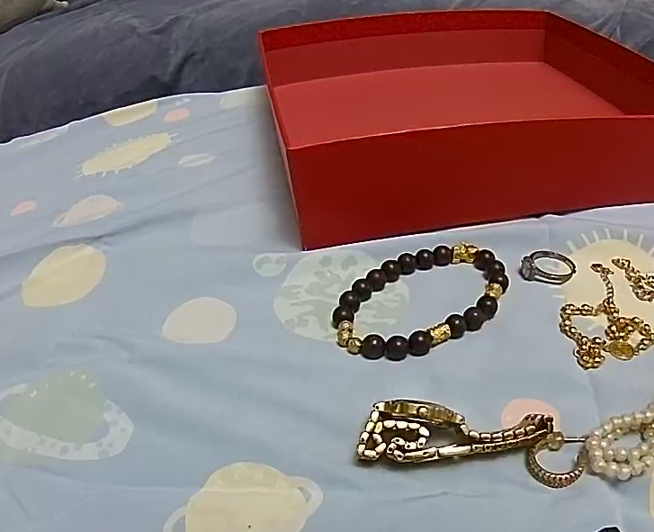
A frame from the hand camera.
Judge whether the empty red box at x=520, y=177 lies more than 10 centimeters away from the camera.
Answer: Yep.
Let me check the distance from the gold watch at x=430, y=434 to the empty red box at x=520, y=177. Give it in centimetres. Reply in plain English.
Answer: In the real scene, the gold watch at x=430, y=434 and the empty red box at x=520, y=177 are separated by 12.9 centimeters, point to point.
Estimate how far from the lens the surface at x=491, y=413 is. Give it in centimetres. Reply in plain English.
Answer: Judging by eye, the surface at x=491, y=413 is 16.4 centimeters from the camera.
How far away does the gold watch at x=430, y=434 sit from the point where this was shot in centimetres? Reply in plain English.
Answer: The gold watch at x=430, y=434 sits 15.6 centimeters from the camera.
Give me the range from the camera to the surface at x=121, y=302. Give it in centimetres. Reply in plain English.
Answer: Measured from the camera, the surface at x=121, y=302 is 22.9 centimeters away.
